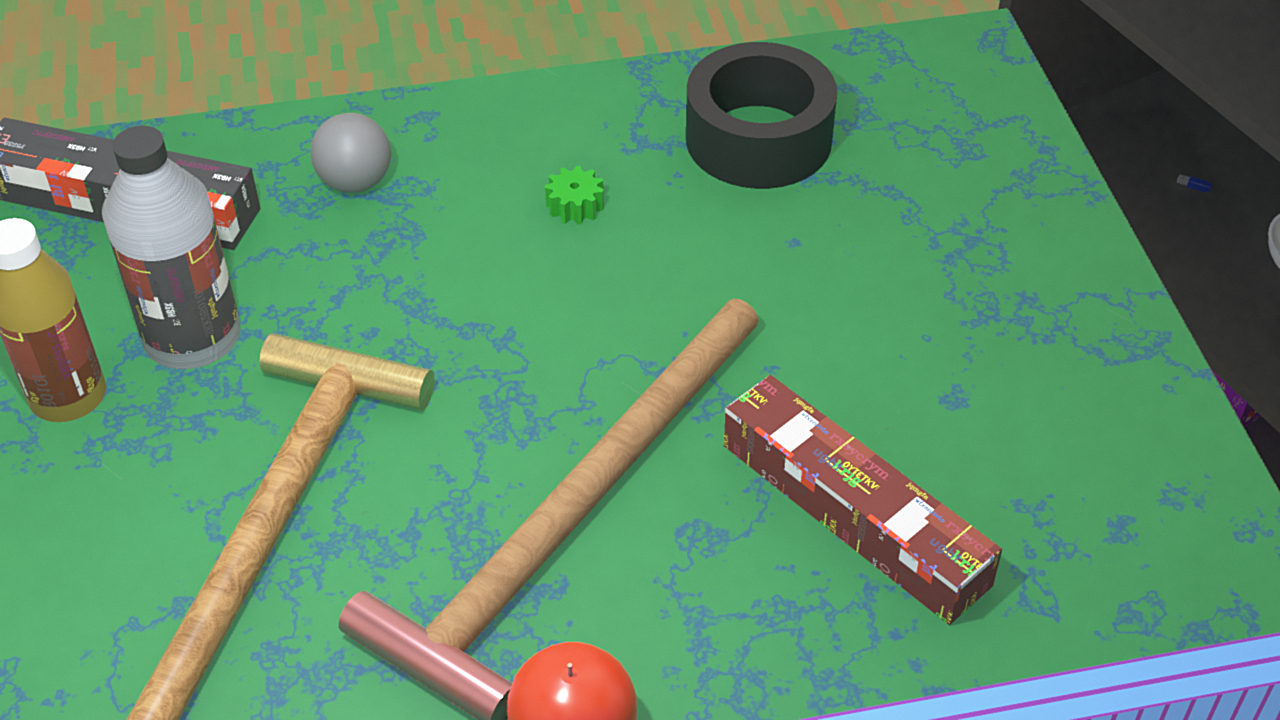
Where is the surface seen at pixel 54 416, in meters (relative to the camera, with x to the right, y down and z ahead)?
(-0.373, 0.036, 1.120)

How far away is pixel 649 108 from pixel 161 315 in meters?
0.410

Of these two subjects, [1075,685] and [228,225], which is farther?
[228,225]

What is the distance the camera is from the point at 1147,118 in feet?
6.910

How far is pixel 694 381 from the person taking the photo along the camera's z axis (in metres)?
1.120

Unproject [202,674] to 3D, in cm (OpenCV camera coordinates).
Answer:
(-24.5, 17.6, 98.6)

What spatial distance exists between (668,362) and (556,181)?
0.175 m

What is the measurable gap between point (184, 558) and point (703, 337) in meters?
0.351

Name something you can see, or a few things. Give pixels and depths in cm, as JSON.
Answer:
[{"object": "box", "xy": [862, 499], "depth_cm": 103.2}, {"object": "hammer", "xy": [274, 501], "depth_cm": 105.1}]

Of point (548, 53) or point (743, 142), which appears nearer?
point (743, 142)

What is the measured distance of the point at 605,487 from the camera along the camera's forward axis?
3.504 ft

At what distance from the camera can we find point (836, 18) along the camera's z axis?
8.969 ft

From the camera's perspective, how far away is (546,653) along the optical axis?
93.9 cm

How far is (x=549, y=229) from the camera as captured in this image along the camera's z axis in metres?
1.242

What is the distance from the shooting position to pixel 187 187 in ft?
3.531

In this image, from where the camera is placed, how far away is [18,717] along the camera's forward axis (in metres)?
0.981

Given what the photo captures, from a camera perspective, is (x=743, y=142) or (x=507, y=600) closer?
(x=507, y=600)

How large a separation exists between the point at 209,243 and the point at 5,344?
0.138 metres
